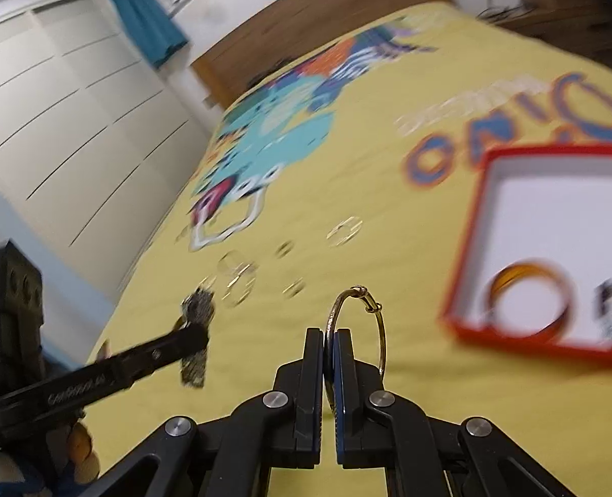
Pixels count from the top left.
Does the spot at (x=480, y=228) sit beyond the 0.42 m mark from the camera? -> No.
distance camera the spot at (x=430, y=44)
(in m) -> 0.828 m.
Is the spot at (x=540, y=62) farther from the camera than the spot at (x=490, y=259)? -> Yes.
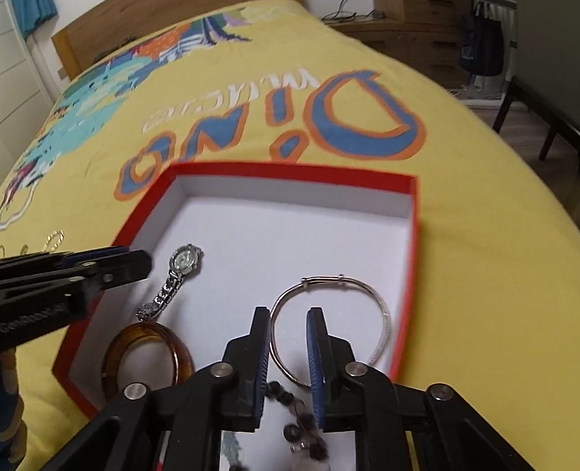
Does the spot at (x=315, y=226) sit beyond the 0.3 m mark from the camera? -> No.
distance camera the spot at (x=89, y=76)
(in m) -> 1.001 m.
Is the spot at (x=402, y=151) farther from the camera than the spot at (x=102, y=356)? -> Yes.
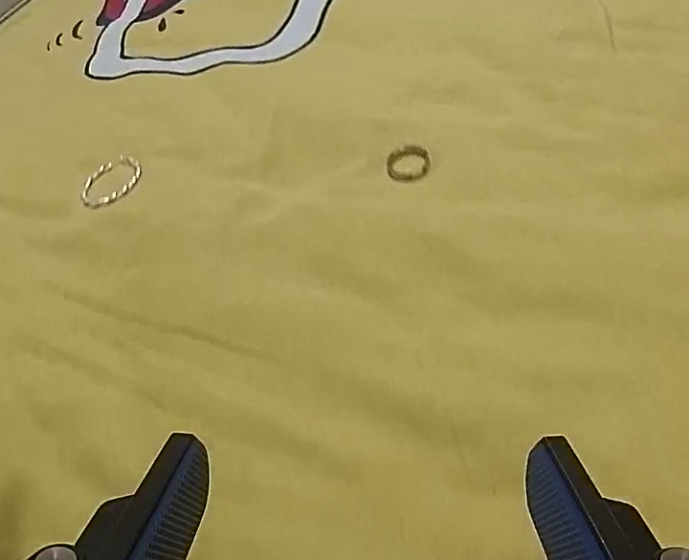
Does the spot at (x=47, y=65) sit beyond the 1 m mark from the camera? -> No.
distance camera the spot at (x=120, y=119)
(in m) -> 0.371 m.
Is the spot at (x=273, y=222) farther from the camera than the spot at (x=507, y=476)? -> Yes.
